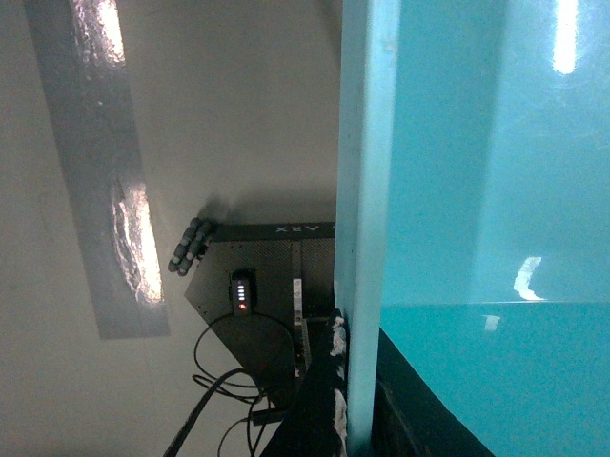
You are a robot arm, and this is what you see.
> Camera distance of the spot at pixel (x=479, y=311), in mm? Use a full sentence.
Looking through the camera, the spot at pixel (x=479, y=311) is about 176 millimetres away.
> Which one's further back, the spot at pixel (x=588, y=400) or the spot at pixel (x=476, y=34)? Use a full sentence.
Of the spot at pixel (x=588, y=400) and the spot at pixel (x=476, y=34), the one farther from the camera is the spot at pixel (x=588, y=400).
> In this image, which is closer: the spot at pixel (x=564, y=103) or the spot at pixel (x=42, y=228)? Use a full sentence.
Of the spot at pixel (x=564, y=103) and the spot at pixel (x=42, y=228), the shallower in depth is the spot at pixel (x=564, y=103).
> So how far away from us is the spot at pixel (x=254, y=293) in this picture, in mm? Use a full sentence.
The photo places the spot at pixel (x=254, y=293) at a depth of 853 millimetres.
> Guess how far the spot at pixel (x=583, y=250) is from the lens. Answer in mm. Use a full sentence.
Measured from the camera, the spot at pixel (x=583, y=250) is 181 millimetres away.
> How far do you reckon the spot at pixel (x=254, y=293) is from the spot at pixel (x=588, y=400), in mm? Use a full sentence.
The spot at pixel (x=254, y=293) and the spot at pixel (x=588, y=400) are 721 millimetres apart.
